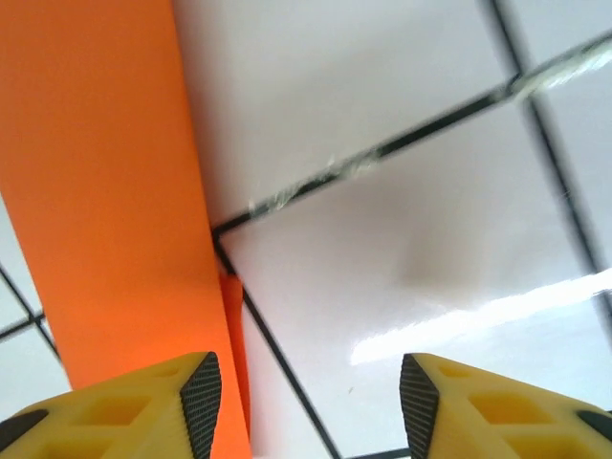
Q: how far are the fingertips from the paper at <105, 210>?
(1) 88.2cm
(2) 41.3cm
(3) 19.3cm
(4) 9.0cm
4
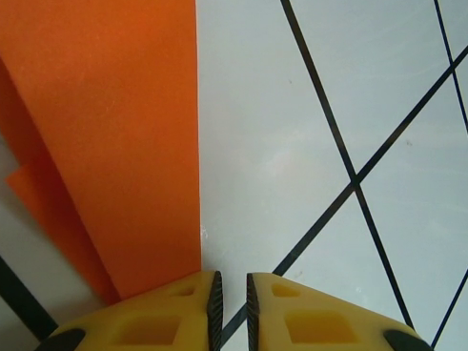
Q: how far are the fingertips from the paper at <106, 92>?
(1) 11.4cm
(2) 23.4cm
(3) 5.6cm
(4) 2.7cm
3
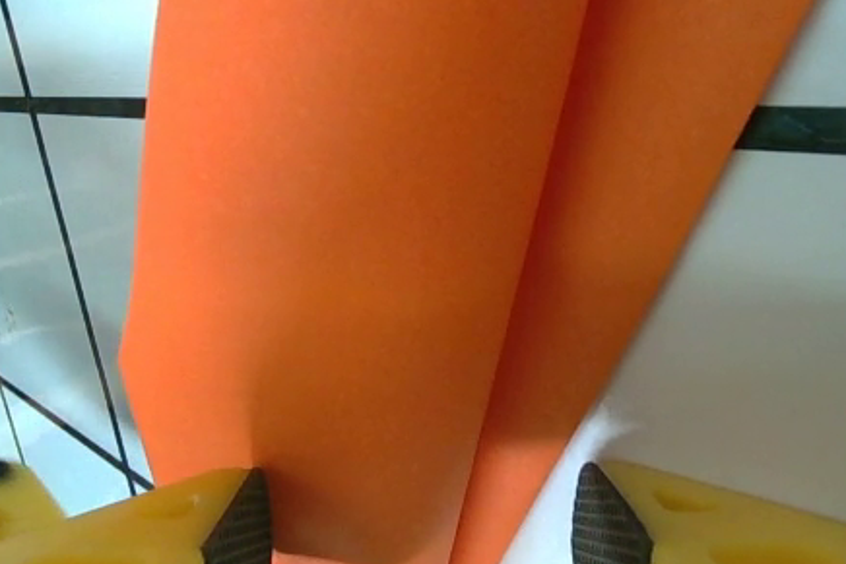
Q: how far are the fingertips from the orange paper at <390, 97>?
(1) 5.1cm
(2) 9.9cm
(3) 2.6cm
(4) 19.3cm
1
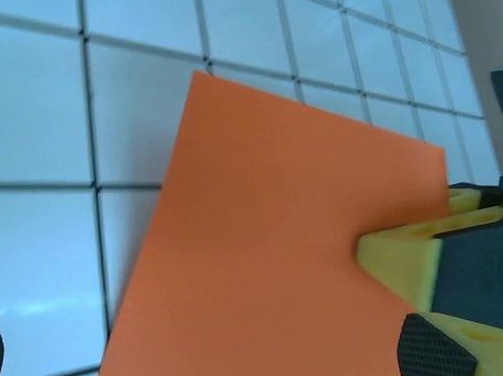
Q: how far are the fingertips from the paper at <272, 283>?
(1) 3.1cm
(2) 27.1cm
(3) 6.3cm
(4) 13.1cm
4
